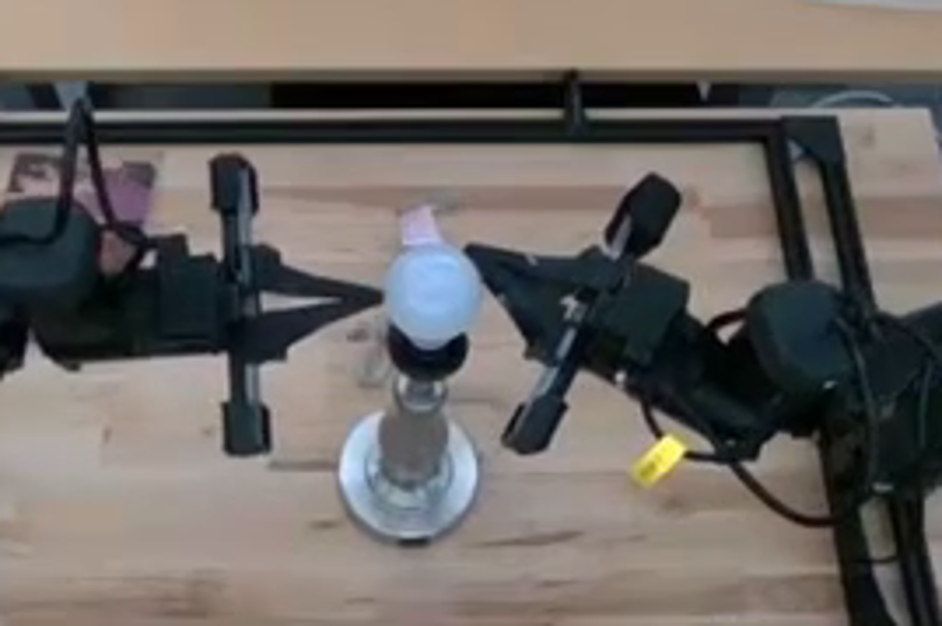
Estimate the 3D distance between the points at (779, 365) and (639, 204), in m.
0.130
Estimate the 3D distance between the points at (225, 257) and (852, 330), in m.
0.357
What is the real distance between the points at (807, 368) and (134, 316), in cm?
37.6
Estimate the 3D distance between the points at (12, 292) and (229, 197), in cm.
13.7
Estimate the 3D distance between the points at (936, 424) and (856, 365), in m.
0.354
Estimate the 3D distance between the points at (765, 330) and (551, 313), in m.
0.120
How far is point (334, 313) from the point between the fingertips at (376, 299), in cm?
2.7
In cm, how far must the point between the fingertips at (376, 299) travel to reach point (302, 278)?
4.6
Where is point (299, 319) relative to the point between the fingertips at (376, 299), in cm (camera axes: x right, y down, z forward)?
-4.6, 1.2, -0.8
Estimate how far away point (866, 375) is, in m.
0.670
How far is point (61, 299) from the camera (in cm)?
62.0
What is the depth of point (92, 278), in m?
0.638
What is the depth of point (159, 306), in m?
0.605
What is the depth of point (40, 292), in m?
0.605
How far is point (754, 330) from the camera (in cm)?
60.9
